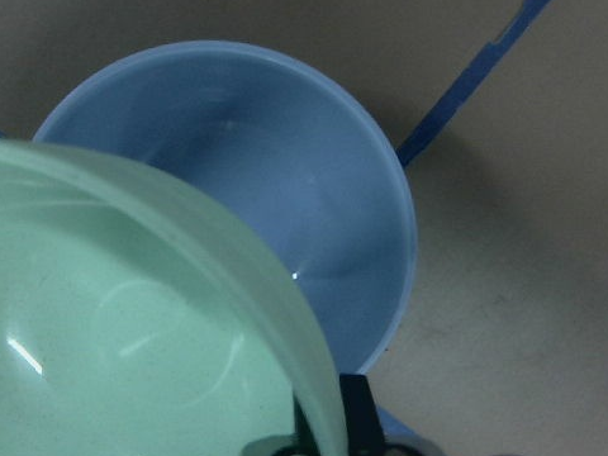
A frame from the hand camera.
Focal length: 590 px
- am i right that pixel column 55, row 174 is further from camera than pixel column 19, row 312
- No
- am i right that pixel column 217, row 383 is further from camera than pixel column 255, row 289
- Yes
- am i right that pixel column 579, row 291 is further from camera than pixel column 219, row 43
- Yes
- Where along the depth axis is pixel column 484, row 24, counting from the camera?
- 264 millimetres
